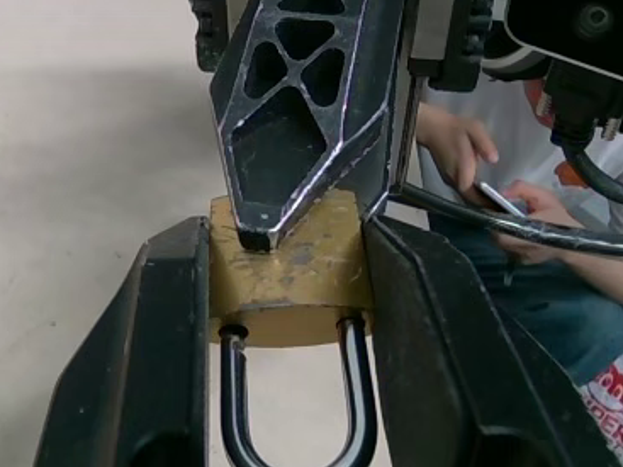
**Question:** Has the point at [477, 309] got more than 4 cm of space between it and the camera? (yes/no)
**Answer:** yes

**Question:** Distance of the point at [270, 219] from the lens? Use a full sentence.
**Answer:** Seen from the camera, the point at [270, 219] lies at a depth of 3.7 in.

